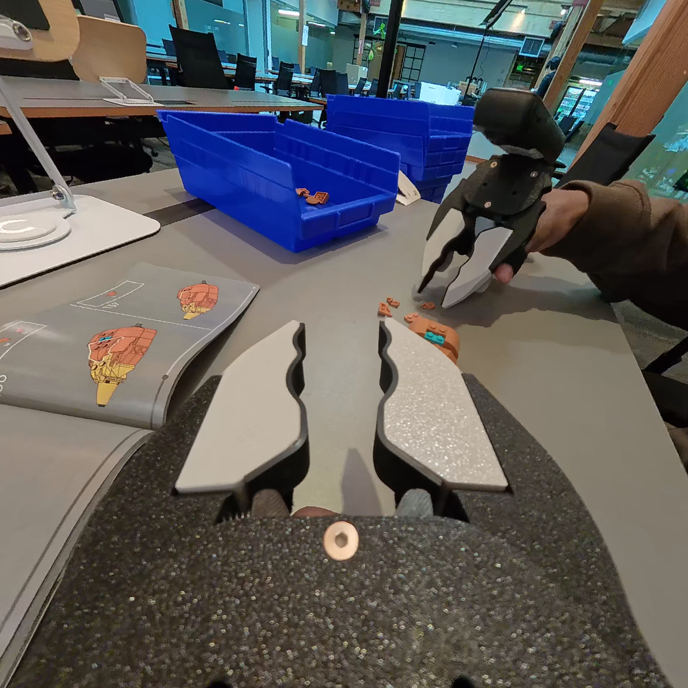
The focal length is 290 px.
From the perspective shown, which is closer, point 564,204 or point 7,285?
point 7,285

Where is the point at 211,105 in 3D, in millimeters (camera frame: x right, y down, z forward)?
(-770, -1389, 1684)

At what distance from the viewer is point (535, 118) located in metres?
0.212

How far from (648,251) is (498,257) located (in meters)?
0.187

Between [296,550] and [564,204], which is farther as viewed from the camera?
[564,204]

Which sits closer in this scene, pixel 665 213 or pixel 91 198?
pixel 665 213

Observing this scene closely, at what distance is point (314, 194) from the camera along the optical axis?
1.778ft

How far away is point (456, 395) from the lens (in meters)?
0.085

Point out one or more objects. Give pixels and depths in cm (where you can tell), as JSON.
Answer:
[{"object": "blue bin", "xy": [283, 186], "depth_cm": 31.3}, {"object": "part-built model", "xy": [435, 337]}, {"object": "instruction booklet", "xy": [123, 335], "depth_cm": 20.1}]

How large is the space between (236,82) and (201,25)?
219.3 centimetres

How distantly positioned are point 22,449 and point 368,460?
0.178 meters

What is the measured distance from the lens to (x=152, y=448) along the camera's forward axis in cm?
7.0

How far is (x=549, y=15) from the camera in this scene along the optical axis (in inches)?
194.40

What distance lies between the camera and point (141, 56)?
143.2 centimetres

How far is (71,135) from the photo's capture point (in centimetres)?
129.7

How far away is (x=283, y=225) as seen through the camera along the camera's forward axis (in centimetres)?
35.0

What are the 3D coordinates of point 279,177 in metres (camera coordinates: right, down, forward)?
(-0.069, -0.179, 0.310)

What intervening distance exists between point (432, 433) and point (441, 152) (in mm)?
727
